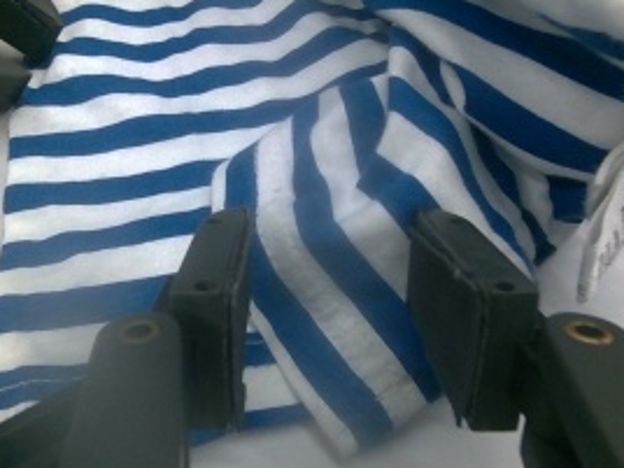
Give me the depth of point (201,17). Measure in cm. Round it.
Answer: 18 cm.
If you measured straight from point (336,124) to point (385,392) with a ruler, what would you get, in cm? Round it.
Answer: 6 cm.
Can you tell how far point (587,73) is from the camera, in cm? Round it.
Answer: 8 cm.
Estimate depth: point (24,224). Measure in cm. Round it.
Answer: 13 cm.
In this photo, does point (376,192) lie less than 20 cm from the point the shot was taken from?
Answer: Yep.
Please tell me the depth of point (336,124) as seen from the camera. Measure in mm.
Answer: 116 mm.
